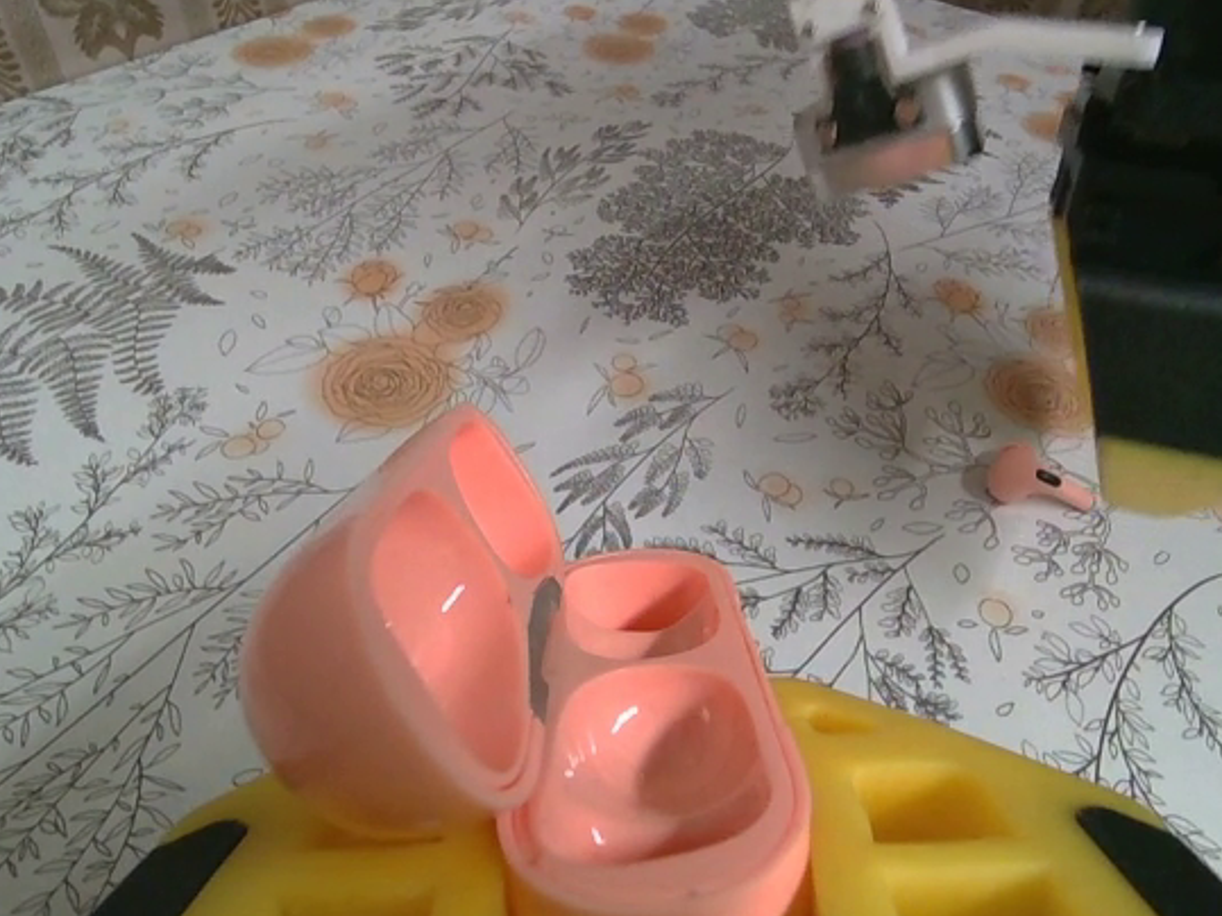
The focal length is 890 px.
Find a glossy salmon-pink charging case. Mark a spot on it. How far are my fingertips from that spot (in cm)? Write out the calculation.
Where the fingertips would meet: pixel (661, 716), depth ≈ 9.4 cm
Glossy salmon-pink charging case: pixel (443, 676), depth ≈ 6.9 cm
Forward = object depth - fingertip depth = 6.9 - 9.4 = -2.5 cm
Right of the fingertips ≈ -1.8 cm
Down from the fingertips ≈ -1.2 cm
Straight-line distance = √(forward² + right² + down²) = √((-2.5)² + (-1.8)² + (-1.2)²) = 3.3 cm
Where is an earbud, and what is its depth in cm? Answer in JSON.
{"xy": [1016, 472], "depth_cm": 26.3}
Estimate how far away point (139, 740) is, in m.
0.196
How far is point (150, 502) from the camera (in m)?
0.244
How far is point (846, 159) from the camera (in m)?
0.204
